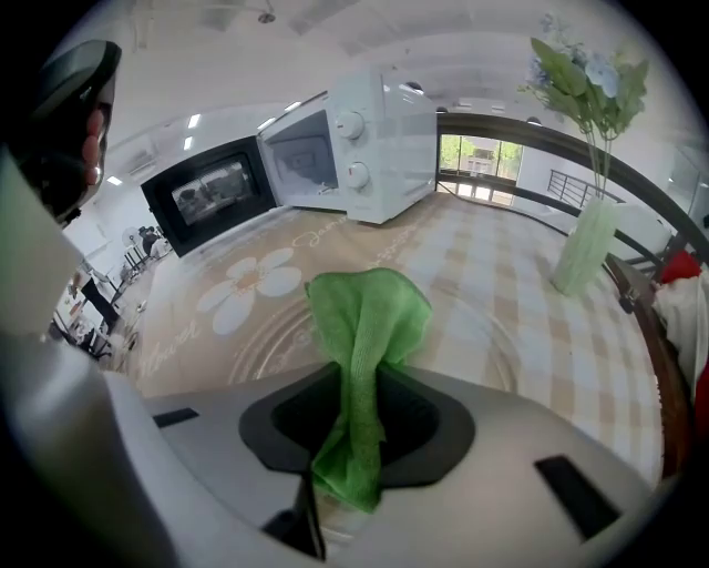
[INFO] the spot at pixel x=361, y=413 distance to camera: 9 centimeters
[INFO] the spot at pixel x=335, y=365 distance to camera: 10 centimeters
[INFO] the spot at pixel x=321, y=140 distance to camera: 50 centimeters
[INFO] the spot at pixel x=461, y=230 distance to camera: 27 centimeters
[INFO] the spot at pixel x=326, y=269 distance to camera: 22 centimeters
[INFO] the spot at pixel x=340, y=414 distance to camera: 9 centimeters
